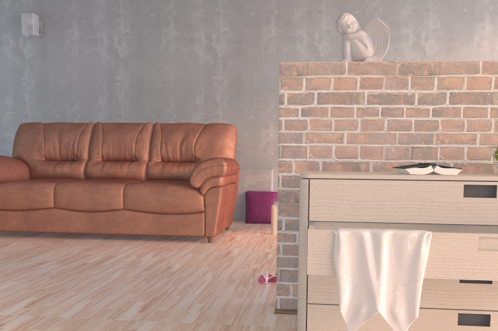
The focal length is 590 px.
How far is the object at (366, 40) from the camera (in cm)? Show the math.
Endpoints: (337, 30), (389, 30)
Actual size ≈ 21.7 cm
Size in pixels = 389 − 337 = 52 px
Distance = focal length × actual size ÷ size in pixels = 590 × 21.7 ÷ 52 = 246.2 cm
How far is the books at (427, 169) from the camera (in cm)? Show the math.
Endpoints: (393, 167), (461, 169)
Actual size ≈ 24.4 cm
Size in pixels = √((461 − 393)² + (169 − 167)²) = 68 px
Distance = focal length × actual size ÷ size in pixels = 590 × 24.4 ÷ 68 = 211.7 cm
